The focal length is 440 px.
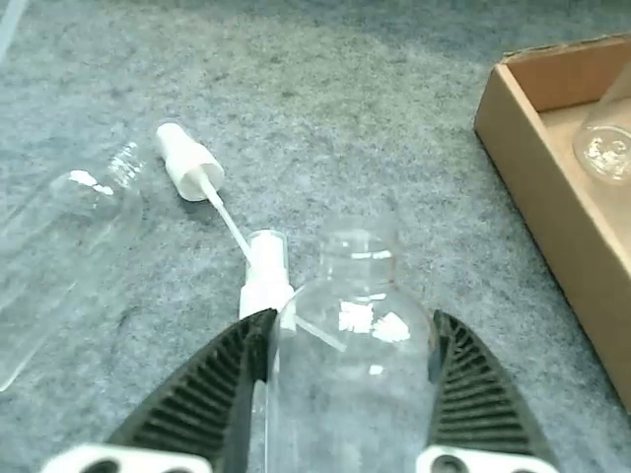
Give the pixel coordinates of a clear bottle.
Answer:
(357, 335)

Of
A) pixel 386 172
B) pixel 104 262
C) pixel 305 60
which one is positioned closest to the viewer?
pixel 104 262

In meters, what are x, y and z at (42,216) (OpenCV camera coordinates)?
(-0.135, -0.010, 0.212)

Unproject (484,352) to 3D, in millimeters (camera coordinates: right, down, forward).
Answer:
(37, 27, 105)

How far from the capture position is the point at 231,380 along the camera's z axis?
9.7cm

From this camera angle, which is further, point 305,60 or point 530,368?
point 305,60

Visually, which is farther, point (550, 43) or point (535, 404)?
point (550, 43)

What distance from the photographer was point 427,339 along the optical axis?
0.110 m

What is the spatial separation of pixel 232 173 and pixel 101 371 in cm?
10.6

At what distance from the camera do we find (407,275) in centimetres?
20.1

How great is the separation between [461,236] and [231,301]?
111 millimetres

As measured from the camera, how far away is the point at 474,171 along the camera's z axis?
8.94 inches

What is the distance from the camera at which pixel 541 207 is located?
0.642ft

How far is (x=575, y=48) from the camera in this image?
213 millimetres

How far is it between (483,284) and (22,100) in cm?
26.2

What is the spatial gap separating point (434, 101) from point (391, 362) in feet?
0.601

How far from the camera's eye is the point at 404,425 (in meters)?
0.106

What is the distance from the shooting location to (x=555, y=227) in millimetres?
190
